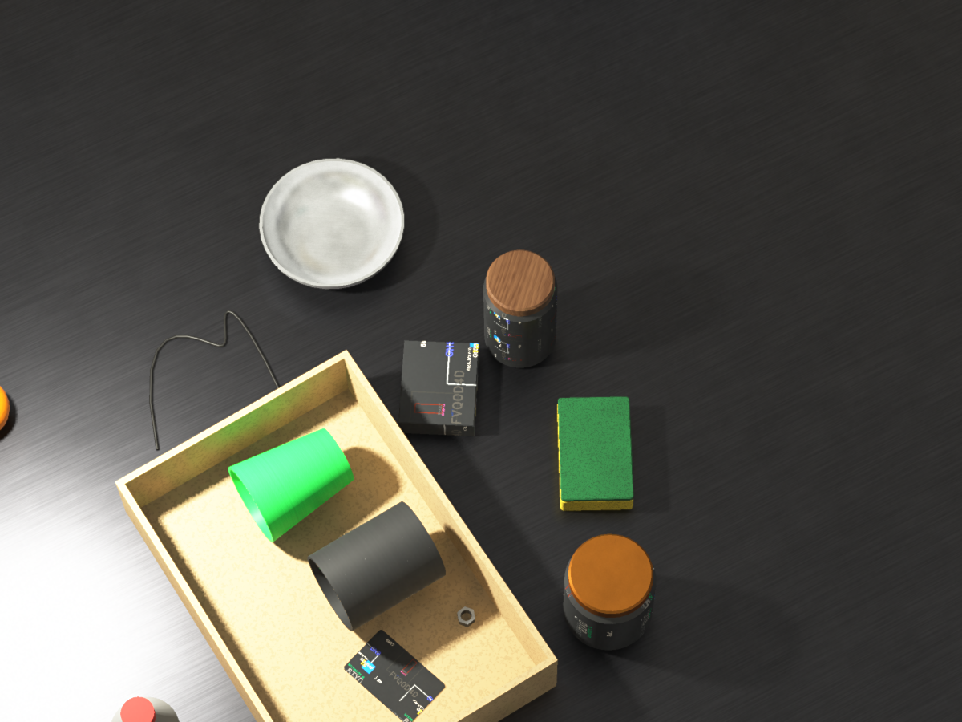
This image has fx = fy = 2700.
[request] What's the z-distance of the bowl @ (332, 223) from the camera in m? Tell me briefly.
[reply] From the lens, the bowl @ (332, 223) is about 2.79 m away.
[request] Looking at this photo, what's the depth of the jar @ (609, 592) in m? Use a full sentence.
[reply] Seen from the camera, the jar @ (609, 592) lies at a depth of 2.51 m.
[request] Camera distance of the nut @ (464, 611) in m? Use a full sentence.
[reply] As far as I can tell, the nut @ (464, 611) is 2.60 m from the camera.
[request] does the camera sit more than 5.9 m from the spot at (400, 618)
[reply] no
[request] From where this photo was taken, how far away is the spot at (411, 514) in m? Use a full sentence.
[reply] From where the picture was taken, the spot at (411, 514) is about 2.55 m away.
